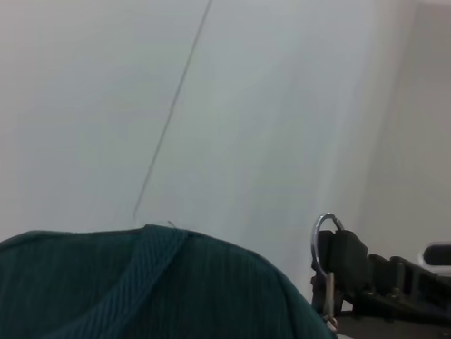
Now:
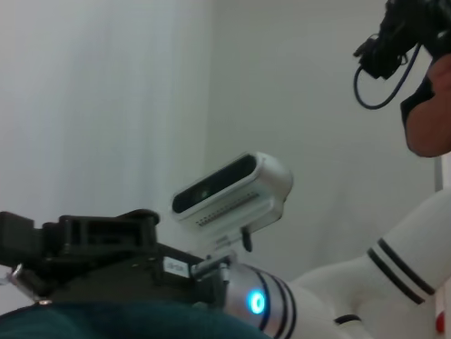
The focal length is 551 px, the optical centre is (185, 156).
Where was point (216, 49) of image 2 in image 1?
[401, 98]
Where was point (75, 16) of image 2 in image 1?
[283, 45]
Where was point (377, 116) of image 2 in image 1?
out of view
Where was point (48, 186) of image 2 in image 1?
[223, 201]
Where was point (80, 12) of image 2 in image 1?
[287, 41]
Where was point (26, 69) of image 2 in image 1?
[232, 87]
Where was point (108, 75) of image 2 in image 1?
[297, 106]
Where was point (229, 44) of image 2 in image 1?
[417, 95]
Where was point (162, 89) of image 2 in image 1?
[341, 129]
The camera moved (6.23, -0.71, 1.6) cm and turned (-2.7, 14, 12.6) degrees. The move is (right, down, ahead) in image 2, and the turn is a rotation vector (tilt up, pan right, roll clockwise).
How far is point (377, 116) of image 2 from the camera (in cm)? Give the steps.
Match in image 1: out of view, so can't triangulate
Depth by eye ≈ 143.4 cm
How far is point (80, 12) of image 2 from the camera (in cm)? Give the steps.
Match in image 1: (287, 41)
Lens distortion: small
Corrected for the turn = (287, 41) rotated by (2.7, -14, -12.6) degrees = (122, 10)
Parallax in x = 122 - 80 = 42 px
Pixels from centre = 122 - 185 = -63 px
Depth = (focal length · move right - pixels from centre · move ahead) / parallax = (551 · 6.23 - (-63) · 1.6) / 42 = (3432.73 - (-100.8)) / 42 = 3533.53 / 42 = 84.1 cm
